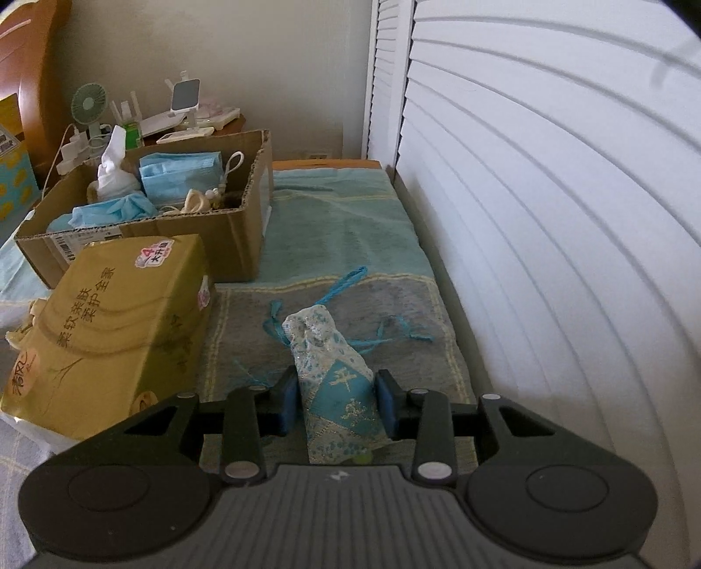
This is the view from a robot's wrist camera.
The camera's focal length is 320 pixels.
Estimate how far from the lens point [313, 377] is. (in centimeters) 12
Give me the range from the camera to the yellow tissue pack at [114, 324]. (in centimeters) 13
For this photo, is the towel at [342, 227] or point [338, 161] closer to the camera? towel at [342, 227]
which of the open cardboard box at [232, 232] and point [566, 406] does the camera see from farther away open cardboard box at [232, 232]
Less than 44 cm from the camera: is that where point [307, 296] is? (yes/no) Yes
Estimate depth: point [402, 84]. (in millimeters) 318
